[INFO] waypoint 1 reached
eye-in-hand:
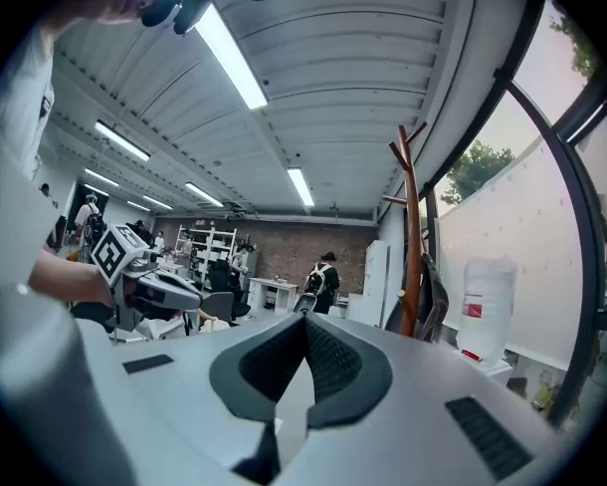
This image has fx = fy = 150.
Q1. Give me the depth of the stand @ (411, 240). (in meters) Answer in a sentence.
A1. The camera sees the stand @ (411, 240) at a depth of 0.32 meters.

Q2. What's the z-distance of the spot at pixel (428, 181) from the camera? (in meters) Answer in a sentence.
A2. The spot at pixel (428, 181) appears at a camera distance of 1.68 meters.

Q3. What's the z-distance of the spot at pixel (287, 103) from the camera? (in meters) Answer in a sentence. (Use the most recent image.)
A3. Looking through the camera, the spot at pixel (287, 103) is about 1.29 meters away.

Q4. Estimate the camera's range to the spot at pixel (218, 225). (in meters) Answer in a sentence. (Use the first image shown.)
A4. The spot at pixel (218, 225) lies at roughly 4.61 meters from the camera.

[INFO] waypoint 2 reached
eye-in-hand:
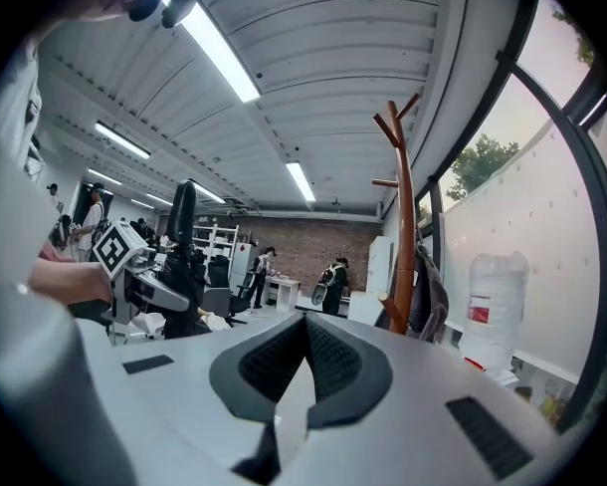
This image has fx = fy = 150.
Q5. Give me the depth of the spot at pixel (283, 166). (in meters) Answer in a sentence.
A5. The scene depth at the spot at pixel (283, 166) is 2.34 meters.

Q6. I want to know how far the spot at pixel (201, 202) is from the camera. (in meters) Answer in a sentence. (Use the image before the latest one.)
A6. The camera sees the spot at pixel (201, 202) at a depth of 4.22 meters.

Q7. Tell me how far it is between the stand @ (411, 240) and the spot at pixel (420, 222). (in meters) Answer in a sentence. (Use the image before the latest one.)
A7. A straight line from the stand @ (411, 240) to the spot at pixel (420, 222) would be 0.05 meters long.

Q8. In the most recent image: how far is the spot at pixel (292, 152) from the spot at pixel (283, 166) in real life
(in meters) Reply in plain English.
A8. Straight-line distance, the spot at pixel (283, 166) to the spot at pixel (292, 152): 0.27 meters.

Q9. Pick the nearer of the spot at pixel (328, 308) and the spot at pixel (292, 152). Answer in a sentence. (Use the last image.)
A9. From the camera's viewpoint, the closer of the spot at pixel (328, 308) and the spot at pixel (292, 152) is the spot at pixel (292, 152).

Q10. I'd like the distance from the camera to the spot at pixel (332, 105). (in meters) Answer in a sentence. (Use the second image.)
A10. The z-distance from the camera to the spot at pixel (332, 105) is 1.27 meters.

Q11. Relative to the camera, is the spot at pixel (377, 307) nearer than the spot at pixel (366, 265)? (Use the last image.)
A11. yes

